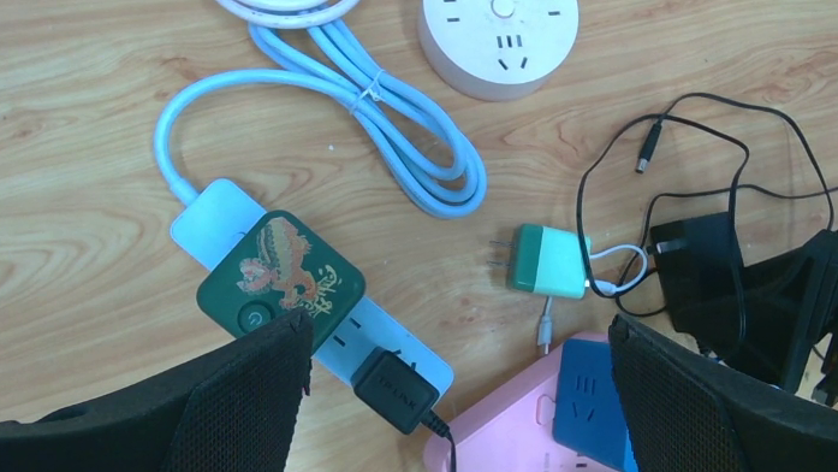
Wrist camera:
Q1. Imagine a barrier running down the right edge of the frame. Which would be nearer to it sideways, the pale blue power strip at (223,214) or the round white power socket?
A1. The round white power socket

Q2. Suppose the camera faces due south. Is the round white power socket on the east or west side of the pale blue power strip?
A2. West

